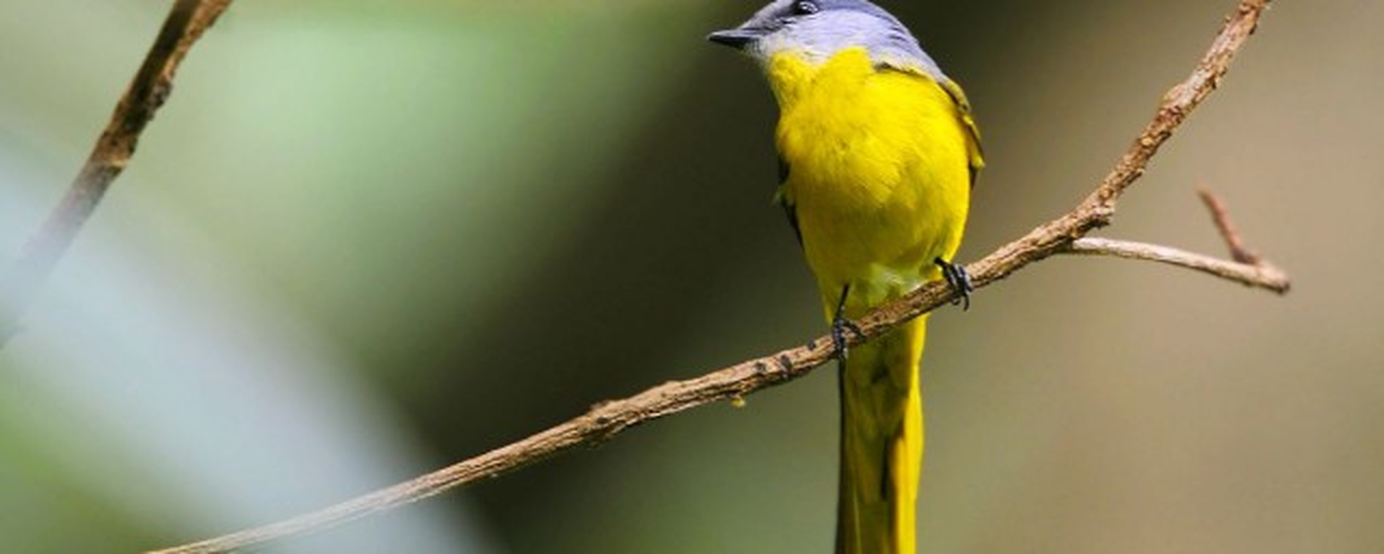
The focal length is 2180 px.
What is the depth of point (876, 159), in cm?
55.5
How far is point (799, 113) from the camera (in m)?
0.572
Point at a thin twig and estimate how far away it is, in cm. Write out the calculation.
Position in the image: (1186, 262)
Endpoints: (1075, 241), (1289, 284)
Span in pixels = √((1289 - 1075)² + (284 - 241)²) = 218 px
Physical span ≈ 4.4 cm
Depth = focal length · physical span / span in pixels = 2180 · 4.4 / 218 = 44.0 cm
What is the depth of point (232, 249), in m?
0.585
